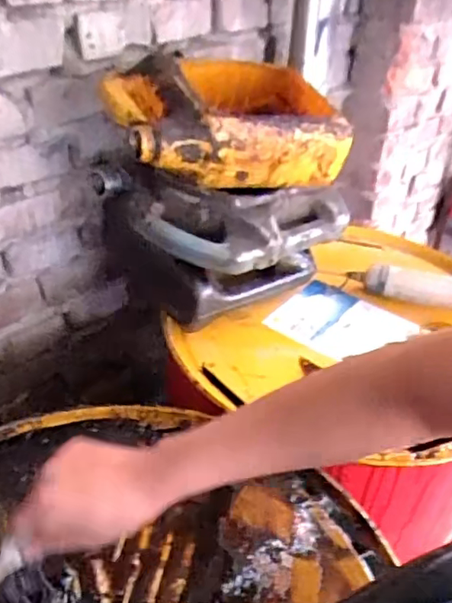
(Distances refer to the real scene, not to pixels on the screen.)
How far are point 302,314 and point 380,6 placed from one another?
0.736m

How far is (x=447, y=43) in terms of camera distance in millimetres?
1298

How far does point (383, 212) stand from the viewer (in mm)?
1365

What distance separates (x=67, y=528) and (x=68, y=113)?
570mm

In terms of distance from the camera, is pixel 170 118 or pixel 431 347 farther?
pixel 170 118

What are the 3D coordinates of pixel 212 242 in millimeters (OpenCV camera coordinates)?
(-13, -67, 727)

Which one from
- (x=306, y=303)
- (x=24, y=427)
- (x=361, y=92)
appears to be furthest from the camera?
(x=361, y=92)

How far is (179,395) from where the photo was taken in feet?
3.662

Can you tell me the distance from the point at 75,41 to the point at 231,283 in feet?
1.147

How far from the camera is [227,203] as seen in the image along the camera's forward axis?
75.8 centimetres

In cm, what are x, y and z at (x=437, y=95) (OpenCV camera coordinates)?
(49.5, -46.4, 135.2)

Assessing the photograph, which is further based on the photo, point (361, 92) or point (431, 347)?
point (361, 92)

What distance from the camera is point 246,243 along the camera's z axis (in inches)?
29.07

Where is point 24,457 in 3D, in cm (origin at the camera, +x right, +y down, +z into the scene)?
(-21.5, 17.4, 62.4)

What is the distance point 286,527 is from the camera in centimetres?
57.8

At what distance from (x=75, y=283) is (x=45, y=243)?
0.261ft

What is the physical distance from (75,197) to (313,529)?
0.562 meters

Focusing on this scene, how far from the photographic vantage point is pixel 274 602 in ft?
1.669

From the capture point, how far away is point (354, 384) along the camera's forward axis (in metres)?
0.405

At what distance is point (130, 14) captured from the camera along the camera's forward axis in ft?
2.671

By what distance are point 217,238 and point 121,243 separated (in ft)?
0.901

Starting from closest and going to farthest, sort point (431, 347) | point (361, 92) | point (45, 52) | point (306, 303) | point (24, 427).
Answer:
1. point (431, 347)
2. point (24, 427)
3. point (45, 52)
4. point (306, 303)
5. point (361, 92)
